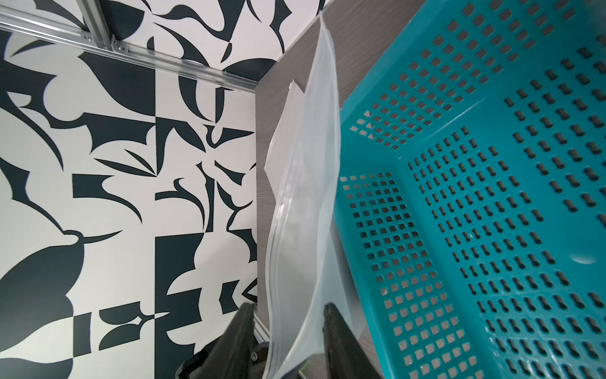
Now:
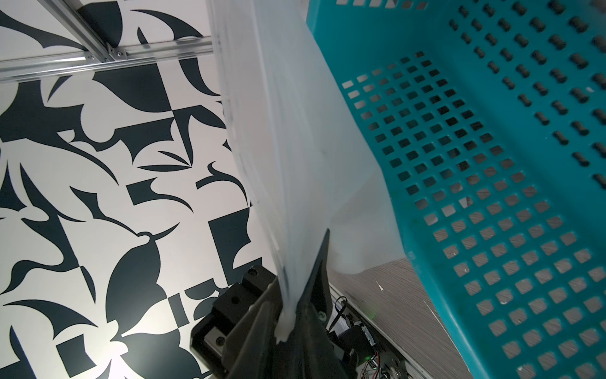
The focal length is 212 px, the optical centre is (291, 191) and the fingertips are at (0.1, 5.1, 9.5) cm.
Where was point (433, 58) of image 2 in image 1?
[396, 181]
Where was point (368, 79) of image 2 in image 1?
[356, 180]
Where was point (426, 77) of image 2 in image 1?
[391, 191]
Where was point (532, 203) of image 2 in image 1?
[438, 294]
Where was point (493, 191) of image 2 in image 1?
[419, 280]
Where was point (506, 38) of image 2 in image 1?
[436, 188]
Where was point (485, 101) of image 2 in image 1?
[421, 220]
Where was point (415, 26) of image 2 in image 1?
[389, 157]
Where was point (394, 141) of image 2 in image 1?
[367, 229]
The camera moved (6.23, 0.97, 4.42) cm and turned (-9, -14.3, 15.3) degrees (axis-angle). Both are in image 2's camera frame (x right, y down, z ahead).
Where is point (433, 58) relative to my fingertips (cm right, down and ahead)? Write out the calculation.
Match in image 1: (396, 181)
Lens distortion: small, but non-square pixels can throw off triangulation
Estimated depth ≈ 18.1 cm
Right of the camera ≈ 12.2 cm
Down from the camera ≈ -10.5 cm
From the fingertips = (right, down, depth) - fingertips = (12.2, -10.5, 18.1) - (0.1, 5.1, 9.5) = (12.1, -15.6, 8.6) cm
If I closed now, would that point be between the fingertips? no
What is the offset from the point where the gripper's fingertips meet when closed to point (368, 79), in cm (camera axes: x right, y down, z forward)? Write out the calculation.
Match in image 1: (356, 180)
Lens distortion: small
With the camera's turn undone = (356, 180) rotated by (9, 14.3, -15.3) degrees = (411, 116)
Parallax in x = 411 - 368 = 43 px
Pixels from centre = 411 - 291 = 120 px
Depth = (focal length · move right - pixels from centre · move ahead) / parallax = (212 · 6.23 - 120 · 4.42) / 43 = (1320.76 - 530.4) / 43 = 790.36 / 43 = 18.4 cm
Right of the camera ≈ 6.7 cm
Down from the camera ≈ -9.0 cm
From the fingertips = (right, down, depth) - fingertips = (6.7, -9.0, 18.4) - (0.1, 5.1, 9.5) = (6.6, -14.1, 8.9) cm
If I closed now, would that point be between the fingertips? no
